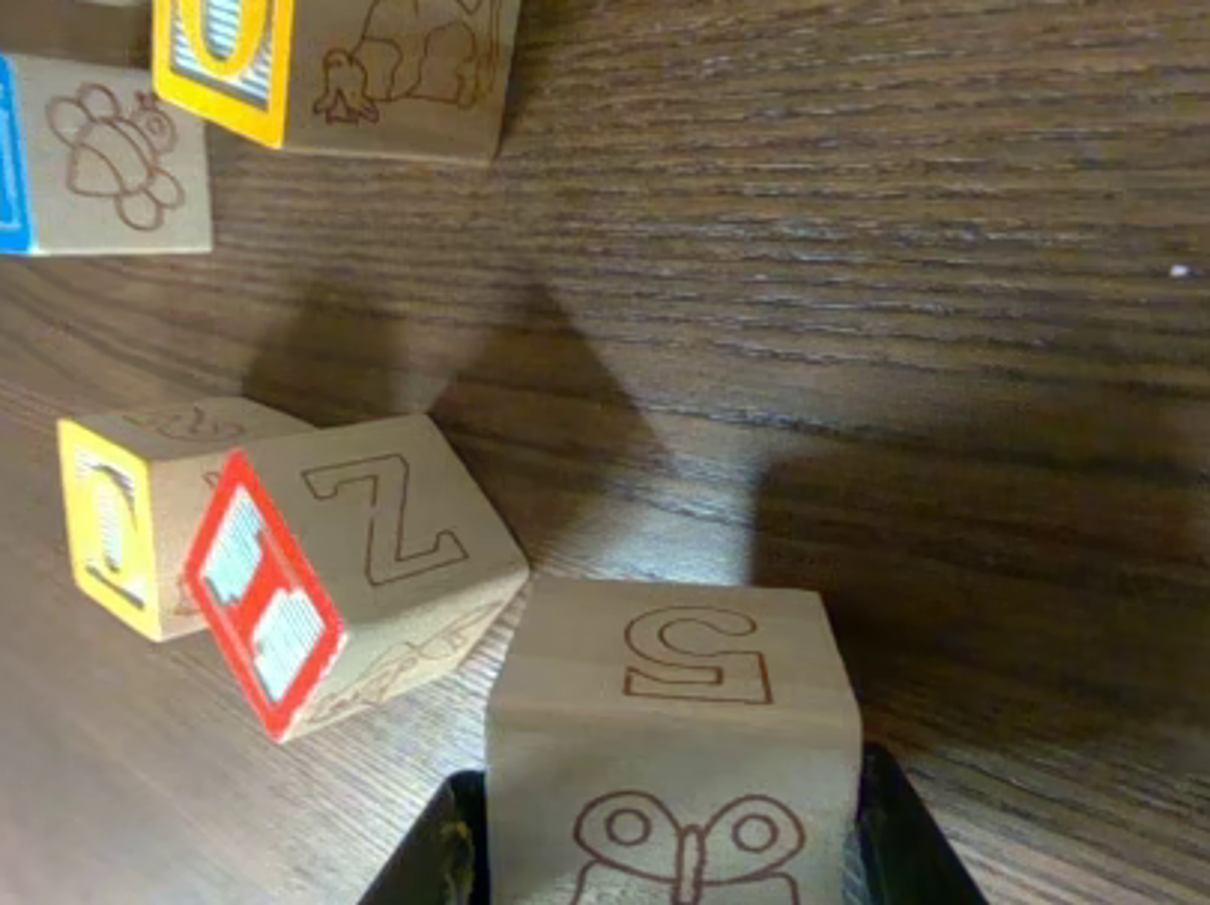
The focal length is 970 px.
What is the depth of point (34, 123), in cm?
14.7
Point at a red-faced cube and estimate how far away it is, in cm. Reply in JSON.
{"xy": [360, 565], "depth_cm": 11.9}
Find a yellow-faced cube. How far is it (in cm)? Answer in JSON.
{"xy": [141, 458], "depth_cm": 14.0}
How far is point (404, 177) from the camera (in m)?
0.137
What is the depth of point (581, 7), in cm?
11.1
